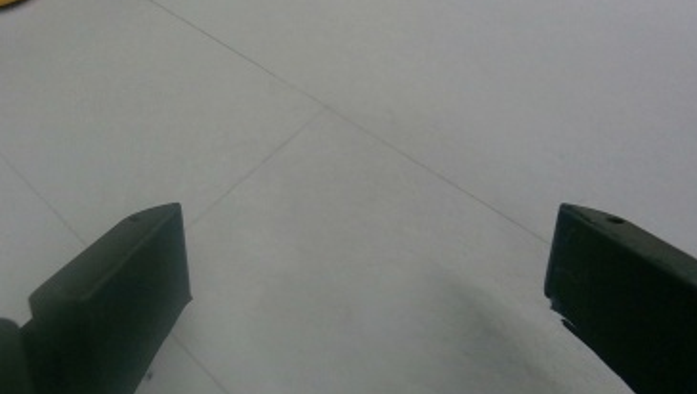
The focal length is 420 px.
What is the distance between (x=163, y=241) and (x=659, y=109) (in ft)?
0.62

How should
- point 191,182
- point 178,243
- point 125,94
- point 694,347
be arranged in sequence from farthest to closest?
point 125,94 > point 191,182 > point 178,243 > point 694,347

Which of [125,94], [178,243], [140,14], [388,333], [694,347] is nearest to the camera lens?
[694,347]

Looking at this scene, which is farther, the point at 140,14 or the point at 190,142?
the point at 140,14

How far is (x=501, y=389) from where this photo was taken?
0.358ft

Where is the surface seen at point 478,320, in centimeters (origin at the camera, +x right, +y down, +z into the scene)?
(3.7, 3.5, 11.9)

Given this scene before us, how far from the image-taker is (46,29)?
17.9 cm

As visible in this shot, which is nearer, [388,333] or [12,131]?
[388,333]

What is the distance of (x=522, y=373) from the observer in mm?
111

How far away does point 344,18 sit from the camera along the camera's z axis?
0.19m

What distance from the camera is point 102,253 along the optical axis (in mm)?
68

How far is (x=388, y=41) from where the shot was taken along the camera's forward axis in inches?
7.22

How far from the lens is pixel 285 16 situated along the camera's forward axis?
190 mm

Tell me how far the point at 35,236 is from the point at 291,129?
0.297 ft

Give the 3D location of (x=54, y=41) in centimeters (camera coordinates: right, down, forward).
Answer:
(-12.9, -6.9, 17.5)

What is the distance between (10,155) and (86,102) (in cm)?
3.3

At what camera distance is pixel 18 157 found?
14.1 centimetres

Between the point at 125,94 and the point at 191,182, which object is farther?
the point at 125,94

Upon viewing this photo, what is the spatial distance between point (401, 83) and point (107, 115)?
116 millimetres

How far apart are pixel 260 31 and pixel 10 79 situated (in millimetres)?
104

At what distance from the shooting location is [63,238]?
0.410 ft

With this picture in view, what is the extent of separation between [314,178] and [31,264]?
0.09 m

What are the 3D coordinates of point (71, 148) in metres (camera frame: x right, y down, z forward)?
(-0.100, -0.018, 0.144)
